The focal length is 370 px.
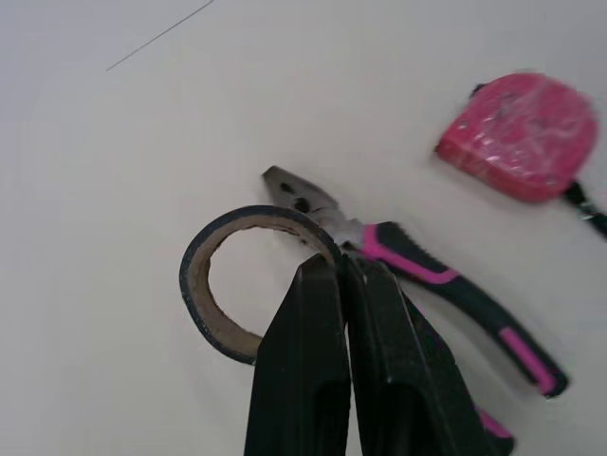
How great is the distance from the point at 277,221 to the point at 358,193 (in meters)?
0.102

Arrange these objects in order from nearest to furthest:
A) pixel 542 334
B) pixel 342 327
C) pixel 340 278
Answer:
pixel 342 327 < pixel 340 278 < pixel 542 334

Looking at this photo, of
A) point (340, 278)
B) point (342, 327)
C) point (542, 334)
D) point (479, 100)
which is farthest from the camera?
point (479, 100)

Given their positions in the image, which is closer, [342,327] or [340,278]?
[342,327]

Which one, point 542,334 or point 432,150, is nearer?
point 542,334

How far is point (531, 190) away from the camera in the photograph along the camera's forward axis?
0.552ft

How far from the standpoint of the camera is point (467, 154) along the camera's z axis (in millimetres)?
177

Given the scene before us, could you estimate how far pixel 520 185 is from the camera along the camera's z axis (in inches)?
6.69

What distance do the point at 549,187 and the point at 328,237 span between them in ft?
0.416

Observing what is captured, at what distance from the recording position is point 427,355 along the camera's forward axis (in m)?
0.063

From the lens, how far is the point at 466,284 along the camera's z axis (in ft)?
0.515

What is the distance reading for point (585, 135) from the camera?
16.5 cm

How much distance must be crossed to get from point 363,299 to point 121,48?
259mm

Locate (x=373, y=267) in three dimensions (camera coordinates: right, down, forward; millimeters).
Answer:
(15, 9, 84)

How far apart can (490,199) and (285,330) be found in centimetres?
14.7

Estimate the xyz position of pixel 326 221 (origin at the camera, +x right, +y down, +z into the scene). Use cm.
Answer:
(1.0, -0.3, 17.3)

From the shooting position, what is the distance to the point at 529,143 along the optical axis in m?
0.167

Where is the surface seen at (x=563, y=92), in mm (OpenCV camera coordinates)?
(121, -64, 172)

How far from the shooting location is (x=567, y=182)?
162 mm

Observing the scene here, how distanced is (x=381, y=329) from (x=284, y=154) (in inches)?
5.81

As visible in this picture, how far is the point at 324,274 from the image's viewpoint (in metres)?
0.082
